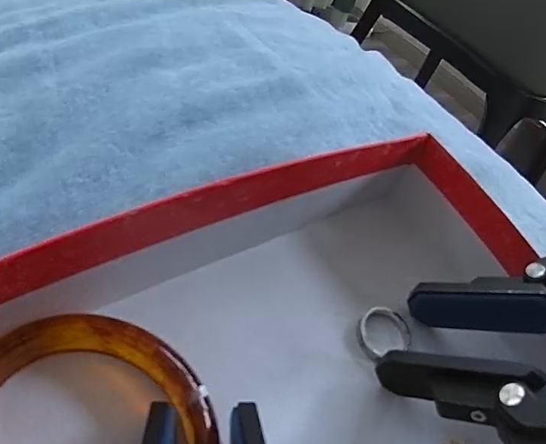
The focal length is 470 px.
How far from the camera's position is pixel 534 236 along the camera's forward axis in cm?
23.5

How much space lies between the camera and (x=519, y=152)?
3.753ft

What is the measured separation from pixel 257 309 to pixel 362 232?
58 mm

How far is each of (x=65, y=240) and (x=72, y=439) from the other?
5.2 centimetres

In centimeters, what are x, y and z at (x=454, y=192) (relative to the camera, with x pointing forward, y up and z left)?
(17.6, 1.3, -7.3)

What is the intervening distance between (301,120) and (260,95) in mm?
24

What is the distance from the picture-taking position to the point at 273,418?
124 millimetres

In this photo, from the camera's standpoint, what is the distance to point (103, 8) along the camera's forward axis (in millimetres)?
266

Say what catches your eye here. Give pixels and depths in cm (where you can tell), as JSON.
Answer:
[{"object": "red box", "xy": [132, 223], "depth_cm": 11.3}, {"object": "silver ring", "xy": [383, 333]}, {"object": "amber bangle", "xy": [88, 336]}]

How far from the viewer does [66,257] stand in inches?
4.12

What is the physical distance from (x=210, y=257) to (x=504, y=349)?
117 mm

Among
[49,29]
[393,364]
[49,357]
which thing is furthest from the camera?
[49,29]

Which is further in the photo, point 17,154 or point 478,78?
point 478,78

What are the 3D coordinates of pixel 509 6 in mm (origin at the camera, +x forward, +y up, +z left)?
(693, 395, -430)

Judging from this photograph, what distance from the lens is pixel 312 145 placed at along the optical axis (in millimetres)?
213

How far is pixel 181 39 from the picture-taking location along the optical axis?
25.2 centimetres

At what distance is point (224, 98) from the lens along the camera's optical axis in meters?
0.218

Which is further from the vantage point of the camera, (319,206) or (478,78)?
(478,78)
